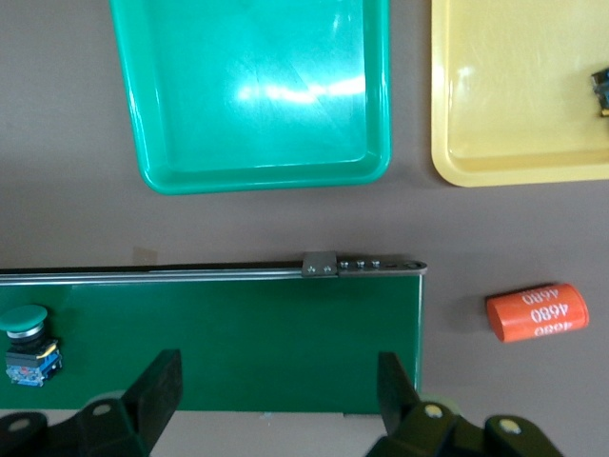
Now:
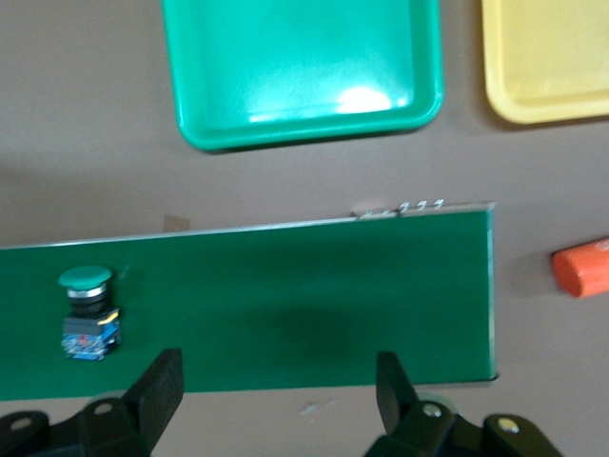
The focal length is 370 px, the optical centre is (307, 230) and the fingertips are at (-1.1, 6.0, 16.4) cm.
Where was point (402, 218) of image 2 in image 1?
[342, 278]
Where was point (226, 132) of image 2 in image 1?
[188, 179]
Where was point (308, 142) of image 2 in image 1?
[266, 189]
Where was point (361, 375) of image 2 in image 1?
[303, 402]
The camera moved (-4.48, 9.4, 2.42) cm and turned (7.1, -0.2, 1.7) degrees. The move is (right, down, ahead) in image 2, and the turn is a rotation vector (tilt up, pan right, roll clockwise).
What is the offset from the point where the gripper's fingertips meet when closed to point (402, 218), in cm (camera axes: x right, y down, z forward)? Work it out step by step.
Same point in image 1: (342, 278)
Lens distortion: small
With the camera's turn undone = (342, 278) rotated by (-7.1, 0.2, -1.7) degrees = (346, 325)
Disparity in y = 325 - 218 = 107 px
Pixels from centre = 325 - 230 = 95 px
Depth = (focal length · move down - pixels from centre · move ahead) / disparity = (370 · 9.4 - 95 · 2.42) / 107 = (3478 - 229.9) / 107 = 3248.1 / 107 = 30.4 cm
Right of the camera = (x - centre x) · depth / focal length = (402 - 307) · 30.4 / 370 = 7.8 cm
Down from the camera = (y - centre y) · depth / focal length = (218 - 230) · 30.4 / 370 = -1.0 cm
From the fingertips = (right, down, depth) - fingertips = (7.8, -1.0, 30.4) - (-1.1, 6.0, 16.4) = (8.9, -7.0, 14.0) cm
Would closing now pinch that exact spot? no
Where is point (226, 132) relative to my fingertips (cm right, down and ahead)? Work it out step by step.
Same point in image 1: (188, 179)
Lens distortion: small
With the camera's turn undone = (188, 179) rotated by (-7.1, 0.2, -1.7) degrees = (190, 229)
Disparity in y = 229 - 132 = 97 px
Pixels from centre = 229 - 230 = -1 px
Depth = (focal length · move down - pixels from centre · move ahead) / disparity = (370 · 9.4 - (-1) · 2.42) / 97 = (3478 - (-2.42)) / 97 = 3480.42 / 97 = 35.9 cm
Right of the camera = (x - centre x) · depth / focal length = (226 - 307) · 35.9 / 370 = -7.9 cm
Down from the camera = (y - centre y) · depth / focal length = (132 - 230) · 35.9 / 370 = -9.5 cm
From the fingertips = (right, down, depth) - fingertips = (-7.9, -9.5, 35.9) - (-1.1, 6.0, 16.4) = (-6.8, -15.5, 19.5) cm
Would closing now pinch that exact spot? no
